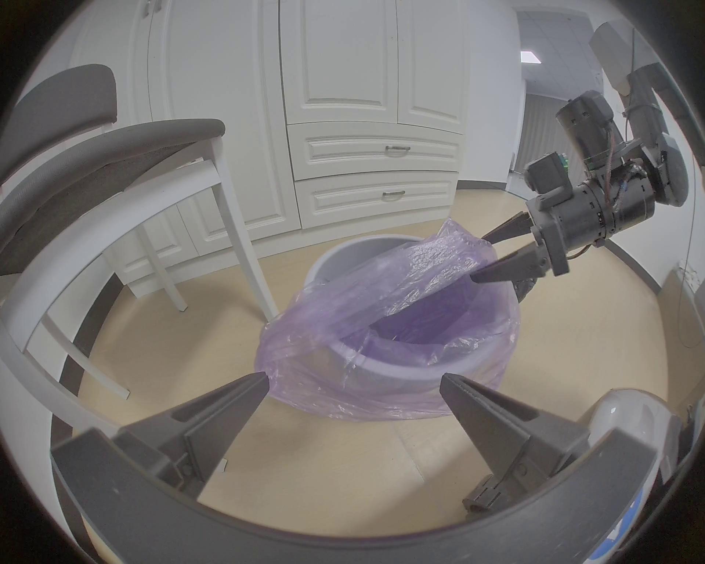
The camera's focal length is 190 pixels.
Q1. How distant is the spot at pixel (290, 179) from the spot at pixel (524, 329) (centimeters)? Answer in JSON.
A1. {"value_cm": 84.2}

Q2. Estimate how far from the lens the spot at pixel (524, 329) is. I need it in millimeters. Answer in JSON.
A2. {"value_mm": 401}

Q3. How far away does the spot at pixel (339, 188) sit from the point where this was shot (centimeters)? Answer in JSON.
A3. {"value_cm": 65.2}

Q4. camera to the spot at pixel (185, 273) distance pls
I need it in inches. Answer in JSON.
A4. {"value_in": 23.4}

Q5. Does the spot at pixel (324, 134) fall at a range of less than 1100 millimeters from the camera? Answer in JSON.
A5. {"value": true}

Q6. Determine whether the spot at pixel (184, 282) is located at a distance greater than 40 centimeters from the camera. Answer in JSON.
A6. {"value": true}

